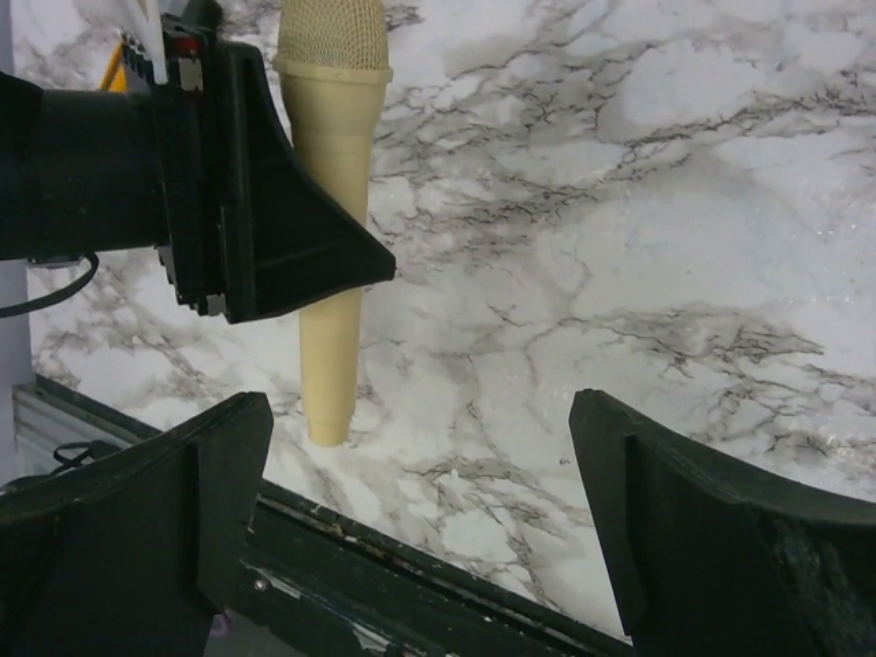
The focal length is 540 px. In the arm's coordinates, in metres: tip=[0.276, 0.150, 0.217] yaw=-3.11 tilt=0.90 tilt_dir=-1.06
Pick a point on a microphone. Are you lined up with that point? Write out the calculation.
Microphone: at (333, 51)
Going straight down, the gripper lands at: (601, 333)
Gap right in the image ≈ -0.063 m
Gap up in the image ≈ 0.121 m
Image right, in the arm's axes = (cos(yaw), sin(yaw)) = (cos(-3.11), sin(-3.11)) = (-1.000, -0.032)
Image up, in the arm's axes = (-sin(yaw), cos(yaw)) = (0.032, -1.000)
Move = gap right × image right + gap up × image up = -0.063 × (-1.000, -0.032) + 0.121 × (0.032, -1.000) = (0.067, -0.119) m
New position = tip + move = (0.276, 0.150) + (0.067, -0.119) = (0.343, 0.031) m
Distance to move = √(0.067² + (-0.119)²) = 0.137 m
Lined up (within 0.02 m)? 0.137 ≥ 0.02, so no
